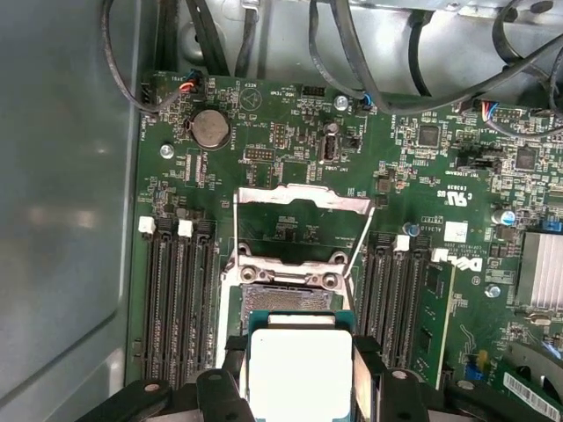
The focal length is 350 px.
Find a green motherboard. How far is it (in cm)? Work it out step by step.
Pixel: (452, 186)
Endpoints: (135, 229), (525, 241)
Size in pixels = √((525 − 135)² + (241 − 229)²) = 390 px
Physical size ≈ 22.4 cm
Depth = focal length × physical size ÷ size in pixels = 350 × 22.4 ÷ 390 = 20.1 cm
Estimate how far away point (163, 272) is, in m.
0.20
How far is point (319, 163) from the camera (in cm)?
20.0
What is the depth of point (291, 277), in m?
0.20
